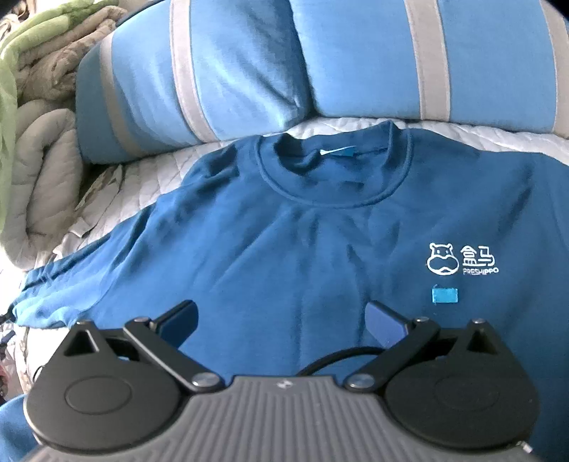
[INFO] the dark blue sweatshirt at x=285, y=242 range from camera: 23.5 centimetres
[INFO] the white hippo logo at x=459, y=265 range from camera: 15.7 centimetres
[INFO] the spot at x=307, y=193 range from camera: 26.4 centimetres
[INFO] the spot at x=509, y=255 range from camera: 15.2 centimetres
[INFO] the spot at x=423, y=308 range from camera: 16.0 centimetres
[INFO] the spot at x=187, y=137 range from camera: 45.0 centimetres
